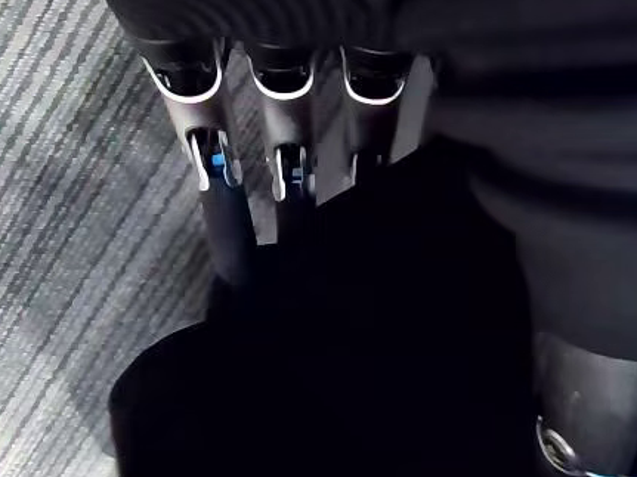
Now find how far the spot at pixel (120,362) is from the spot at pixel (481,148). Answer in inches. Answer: About 12.5 inches, straight-line.
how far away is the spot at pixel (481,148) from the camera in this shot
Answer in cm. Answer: About 6.3 centimetres.
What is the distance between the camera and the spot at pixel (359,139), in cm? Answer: 13.1 centimetres.
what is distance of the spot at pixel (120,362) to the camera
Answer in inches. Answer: Depth: 12.7 inches.
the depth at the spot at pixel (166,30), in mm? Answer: The spot at pixel (166,30) sits about 89 millimetres away.
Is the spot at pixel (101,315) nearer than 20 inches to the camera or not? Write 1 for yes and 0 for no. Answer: 1
